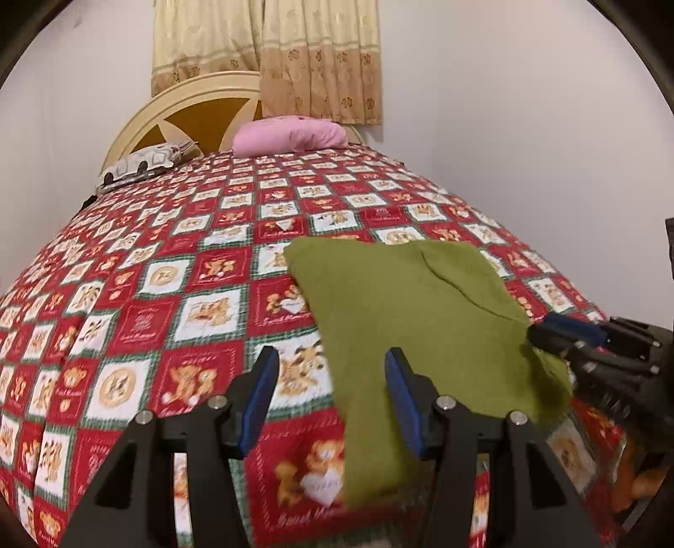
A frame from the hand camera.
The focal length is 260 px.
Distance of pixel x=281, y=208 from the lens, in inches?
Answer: 20.0
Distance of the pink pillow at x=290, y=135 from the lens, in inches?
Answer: 39.4
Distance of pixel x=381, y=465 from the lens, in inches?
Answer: 4.2
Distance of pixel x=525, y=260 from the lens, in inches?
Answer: 14.2
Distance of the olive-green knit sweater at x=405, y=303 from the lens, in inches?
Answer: 8.3
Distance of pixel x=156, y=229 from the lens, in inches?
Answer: 18.6
